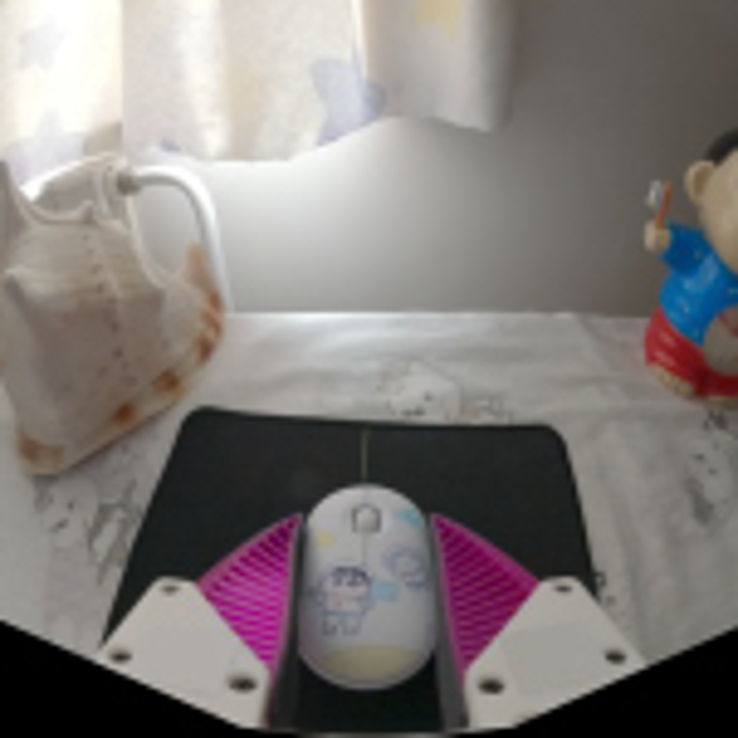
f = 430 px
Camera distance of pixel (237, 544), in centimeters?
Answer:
20.7 cm.
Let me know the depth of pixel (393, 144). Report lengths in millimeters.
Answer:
495 mm.
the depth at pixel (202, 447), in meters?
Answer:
0.255 m.
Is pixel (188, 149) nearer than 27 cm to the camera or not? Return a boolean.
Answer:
False
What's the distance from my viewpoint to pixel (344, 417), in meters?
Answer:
0.276 m.
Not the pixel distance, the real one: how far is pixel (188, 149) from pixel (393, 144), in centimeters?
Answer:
25.6 cm.
